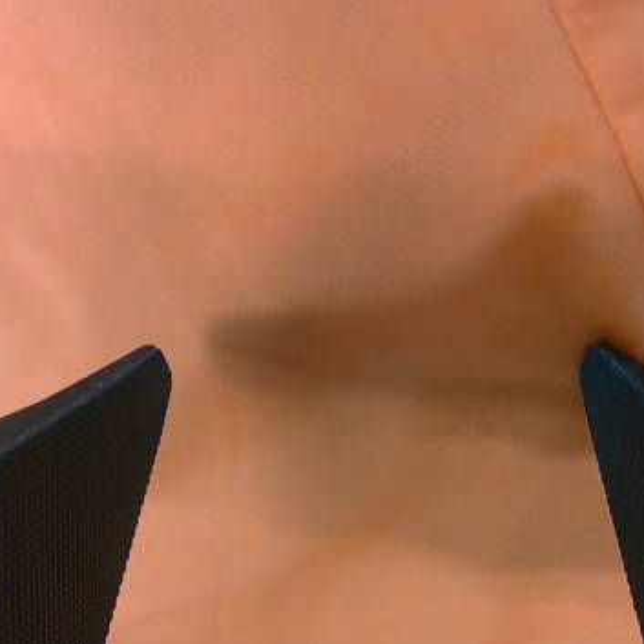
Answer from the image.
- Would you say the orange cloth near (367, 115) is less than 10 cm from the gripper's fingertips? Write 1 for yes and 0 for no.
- 1
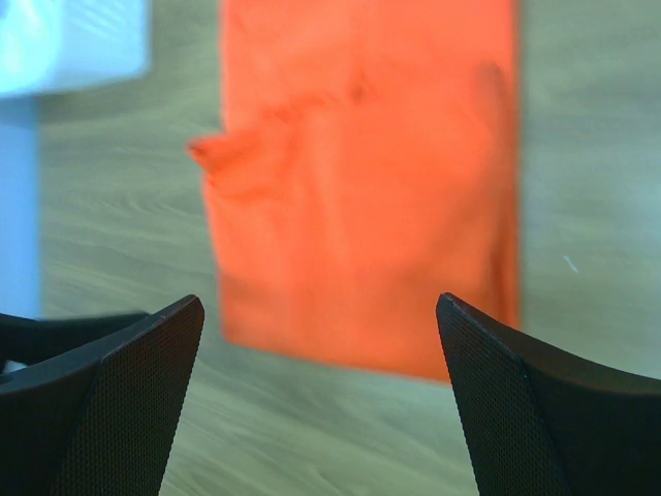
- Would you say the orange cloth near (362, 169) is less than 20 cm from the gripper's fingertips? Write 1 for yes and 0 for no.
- 1
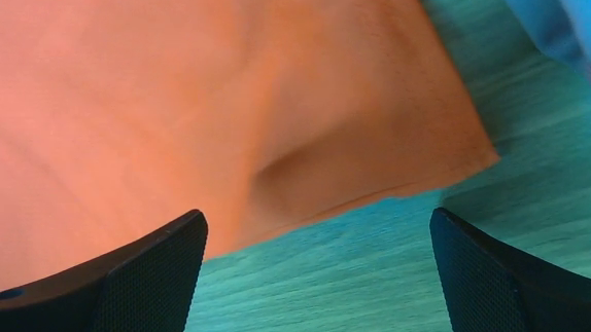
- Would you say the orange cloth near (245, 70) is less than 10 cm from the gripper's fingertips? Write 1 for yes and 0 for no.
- 1
